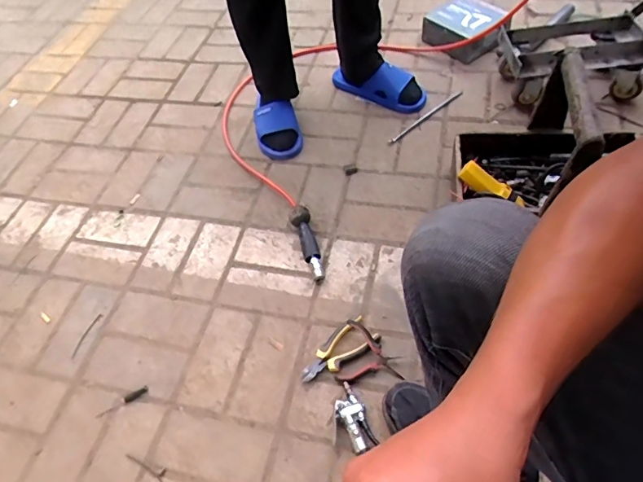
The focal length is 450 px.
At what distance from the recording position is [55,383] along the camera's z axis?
815 mm

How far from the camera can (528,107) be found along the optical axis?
1.072 metres

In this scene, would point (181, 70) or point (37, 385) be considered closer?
point (37, 385)

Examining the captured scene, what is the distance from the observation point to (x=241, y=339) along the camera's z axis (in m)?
0.831

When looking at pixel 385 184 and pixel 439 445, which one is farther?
pixel 385 184

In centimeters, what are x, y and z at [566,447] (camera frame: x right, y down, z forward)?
(17.8, 15.0, 33.0)

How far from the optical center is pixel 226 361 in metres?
0.811

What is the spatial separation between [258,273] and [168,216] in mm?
278

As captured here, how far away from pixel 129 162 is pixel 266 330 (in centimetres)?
59.6

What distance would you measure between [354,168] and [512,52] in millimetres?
409

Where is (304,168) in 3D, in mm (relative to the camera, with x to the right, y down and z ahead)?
(-39, -166, 1046)

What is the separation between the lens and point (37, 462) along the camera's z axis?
74.5cm

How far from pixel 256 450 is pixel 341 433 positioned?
137 mm

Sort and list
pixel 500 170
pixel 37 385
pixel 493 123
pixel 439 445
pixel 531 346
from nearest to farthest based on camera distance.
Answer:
pixel 439 445 → pixel 531 346 → pixel 37 385 → pixel 500 170 → pixel 493 123

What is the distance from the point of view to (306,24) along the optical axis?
1.372 meters

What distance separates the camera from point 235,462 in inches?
28.15

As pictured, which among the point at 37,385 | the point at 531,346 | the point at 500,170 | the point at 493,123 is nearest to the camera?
the point at 531,346

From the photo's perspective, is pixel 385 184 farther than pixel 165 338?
Yes

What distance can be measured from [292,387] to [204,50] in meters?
1.046

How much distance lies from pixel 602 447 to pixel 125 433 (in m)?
0.702

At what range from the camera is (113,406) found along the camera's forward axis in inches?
30.85

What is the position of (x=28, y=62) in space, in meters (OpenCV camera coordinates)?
(-0.931, -0.569, 1.442)

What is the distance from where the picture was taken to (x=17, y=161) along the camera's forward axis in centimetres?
117.3
